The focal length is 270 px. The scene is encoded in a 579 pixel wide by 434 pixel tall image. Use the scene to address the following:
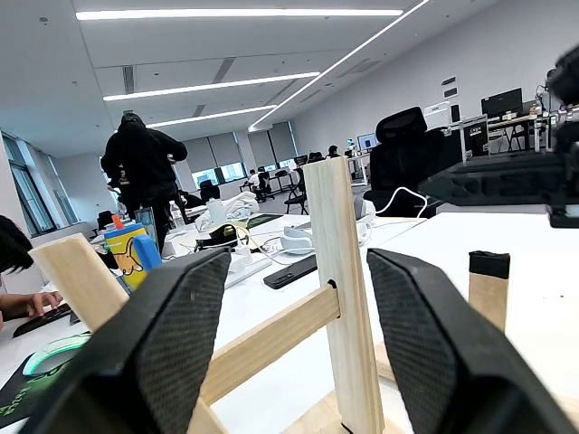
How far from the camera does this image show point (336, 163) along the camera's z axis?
196mm

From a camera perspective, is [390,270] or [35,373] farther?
[35,373]

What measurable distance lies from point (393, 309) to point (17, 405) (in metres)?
0.637

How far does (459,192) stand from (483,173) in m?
0.018

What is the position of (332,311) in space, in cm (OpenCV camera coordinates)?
(2.8, 5.5, 20.3)

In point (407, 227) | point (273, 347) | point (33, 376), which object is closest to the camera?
point (273, 347)

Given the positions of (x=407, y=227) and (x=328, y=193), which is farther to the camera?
(x=407, y=227)

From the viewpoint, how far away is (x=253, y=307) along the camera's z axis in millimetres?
541

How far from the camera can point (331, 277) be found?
21.0 centimetres

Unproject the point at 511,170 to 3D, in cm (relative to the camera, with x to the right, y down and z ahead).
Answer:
(13.6, -4.2, 17.2)

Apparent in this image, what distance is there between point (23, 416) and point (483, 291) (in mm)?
618

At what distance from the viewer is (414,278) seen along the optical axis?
69mm

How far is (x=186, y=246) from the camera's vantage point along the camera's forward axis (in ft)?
4.136

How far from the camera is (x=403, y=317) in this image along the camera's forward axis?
0.243 feet

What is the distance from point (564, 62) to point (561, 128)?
0.035 metres

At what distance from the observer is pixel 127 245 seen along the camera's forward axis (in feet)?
2.110

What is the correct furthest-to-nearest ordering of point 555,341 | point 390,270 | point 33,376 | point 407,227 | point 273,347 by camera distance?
point 407,227 → point 33,376 → point 555,341 → point 273,347 → point 390,270

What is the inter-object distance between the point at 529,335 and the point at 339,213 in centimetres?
27.4

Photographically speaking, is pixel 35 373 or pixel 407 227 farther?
pixel 407 227

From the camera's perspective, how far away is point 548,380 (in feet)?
0.797

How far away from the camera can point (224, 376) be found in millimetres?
160

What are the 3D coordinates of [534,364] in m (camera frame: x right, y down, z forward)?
(0.230, 0.123, 0.262)
